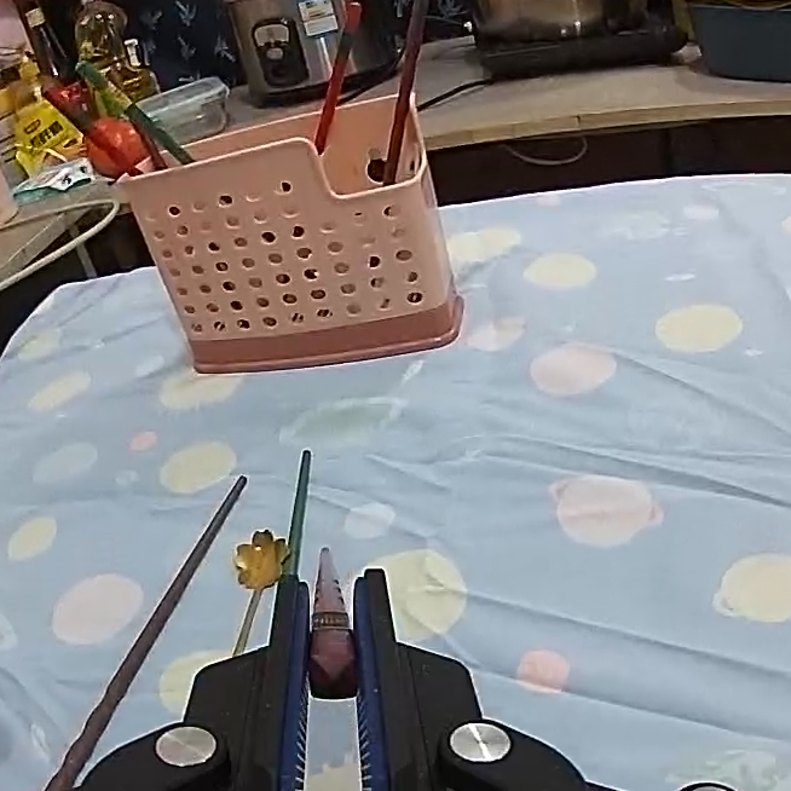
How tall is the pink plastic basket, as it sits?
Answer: Its top is 14 cm up.
